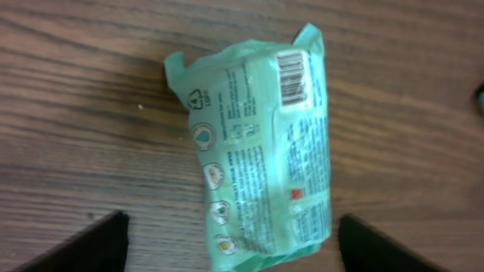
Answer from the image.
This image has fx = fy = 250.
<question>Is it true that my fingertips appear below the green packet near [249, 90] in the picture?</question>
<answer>yes</answer>
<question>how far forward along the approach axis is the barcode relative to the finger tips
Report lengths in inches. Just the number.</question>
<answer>1.8</answer>
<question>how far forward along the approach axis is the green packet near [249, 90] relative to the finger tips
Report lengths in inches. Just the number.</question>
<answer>1.5</answer>
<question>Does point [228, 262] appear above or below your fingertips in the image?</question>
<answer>below</answer>
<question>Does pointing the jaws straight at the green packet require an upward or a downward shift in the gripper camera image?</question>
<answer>up</answer>
